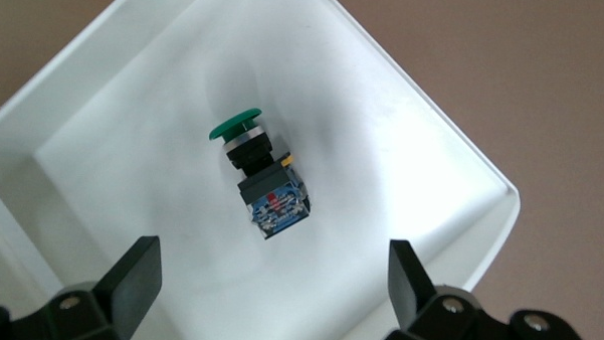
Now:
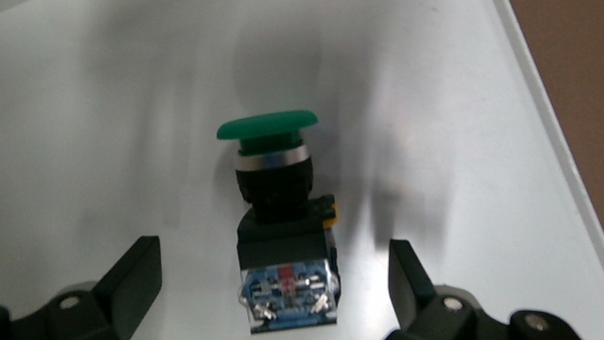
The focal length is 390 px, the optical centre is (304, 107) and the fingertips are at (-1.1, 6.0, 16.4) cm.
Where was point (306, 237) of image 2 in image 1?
[276, 174]
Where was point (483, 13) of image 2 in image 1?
[336, 18]
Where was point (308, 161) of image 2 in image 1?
[263, 133]
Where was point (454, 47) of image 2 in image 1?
[327, 42]
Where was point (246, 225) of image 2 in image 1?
[241, 181]
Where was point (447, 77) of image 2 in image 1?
[331, 60]
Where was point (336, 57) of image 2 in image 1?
[264, 73]
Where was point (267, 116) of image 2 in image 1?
[232, 118]
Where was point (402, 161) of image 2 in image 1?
[323, 114]
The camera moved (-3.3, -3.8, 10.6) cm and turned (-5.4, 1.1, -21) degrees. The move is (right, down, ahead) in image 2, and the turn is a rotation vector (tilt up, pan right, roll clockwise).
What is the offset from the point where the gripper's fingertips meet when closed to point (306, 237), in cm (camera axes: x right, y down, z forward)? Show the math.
Same point in image 1: (276, 174)
Lens distortion: small
With the camera's turn undone = (276, 174) rotated by (5.4, -1.1, 21) degrees = (254, 122)
Parallax in y = 122 - 237 = -115 px
Pixels from centre = 122 - 107 = 15 px
Depth = (focal length * move down - pixels from centre * move ahead) / parallax = (390 * (-3.8) - 15 * 10.6) / (-115) = (-1482 - 159) / (-115) = -1641 / (-115) = 14.3 cm
Right of the camera = (x - centre x) * depth / focal length = (306 - 304) * 14.3 / 390 = 0.1 cm
Down from the camera = (y - centre y) * depth / focal length = (237 - 107) * 14.3 / 390 = 4.8 cm
Offset = (right, down, depth) - fingertips = (0.1, 4.8, 14.3) - (-1.1, 6.0, 16.4) = (1.2, -1.2, -2.1) cm
Would closing now pinch that exact spot? maybe
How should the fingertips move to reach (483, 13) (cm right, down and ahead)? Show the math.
Same point in image 1: (336, 18)
Lens distortion: small
With the camera's turn undone = (336, 18) rotated by (5.4, -1.1, 21) degrees = (367, -4)
Parallax in x = 367 - 483 = -116 px
Pixels from centre = 367 - 304 = 63 px
Depth = (focal length * move right - pixels from centre * move ahead) / parallax = (390 * (-3.3) - 63 * 10.6) / (-116) = (-1287 - 667.8) / (-116) = -1954.8 / (-116) = 16.9 cm
Right of the camera = (x - centre x) * depth / focal length = (483 - 304) * 16.9 / 390 = 7.8 cm
Down from the camera = (y - centre y) * depth / focal length = (13 - 107) * 16.9 / 390 = -4.1 cm
Offset = (right, down, depth) - fingertips = (7.8, -4.1, 16.9) - (-1.1, 6.0, 16.4) = (8.9, -10.1, 0.5) cm
Would closing now pinch that exact spot? no
